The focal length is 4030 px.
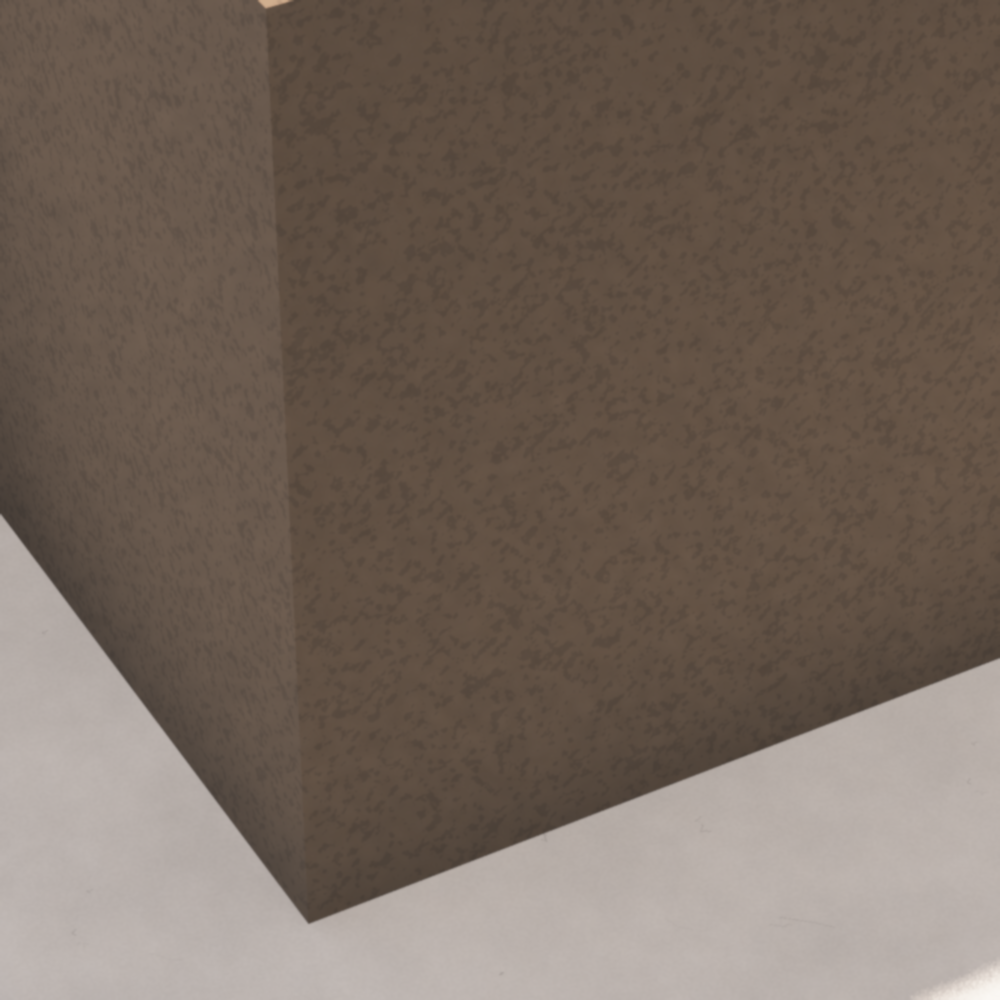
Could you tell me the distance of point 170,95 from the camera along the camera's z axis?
75.7 centimetres

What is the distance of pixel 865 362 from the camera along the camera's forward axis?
2.715 feet

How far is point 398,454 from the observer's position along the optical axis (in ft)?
2.54

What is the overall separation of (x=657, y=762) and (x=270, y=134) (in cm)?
20.4

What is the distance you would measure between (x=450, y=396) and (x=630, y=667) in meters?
0.10

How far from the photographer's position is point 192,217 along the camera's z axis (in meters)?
0.77

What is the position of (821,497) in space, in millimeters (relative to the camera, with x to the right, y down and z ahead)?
(67, -1, 843)

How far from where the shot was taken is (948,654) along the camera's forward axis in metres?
0.89

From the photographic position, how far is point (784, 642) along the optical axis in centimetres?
86.3

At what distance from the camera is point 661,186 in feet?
2.53

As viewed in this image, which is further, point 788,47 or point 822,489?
point 822,489

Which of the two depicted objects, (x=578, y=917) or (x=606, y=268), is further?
(x=578, y=917)

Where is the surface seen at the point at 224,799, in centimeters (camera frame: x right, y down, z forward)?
(-5.9, 6.4, 86.1)

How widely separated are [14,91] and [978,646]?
246 millimetres

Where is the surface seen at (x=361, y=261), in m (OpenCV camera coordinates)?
(-0.026, -0.044, 0.744)

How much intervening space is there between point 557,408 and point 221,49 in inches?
4.29

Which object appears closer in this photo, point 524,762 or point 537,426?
point 537,426

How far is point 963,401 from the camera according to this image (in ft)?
2.79

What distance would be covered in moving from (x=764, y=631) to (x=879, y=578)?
2.9cm

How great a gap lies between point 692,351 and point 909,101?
65 millimetres

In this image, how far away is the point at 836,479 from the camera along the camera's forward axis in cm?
84.3
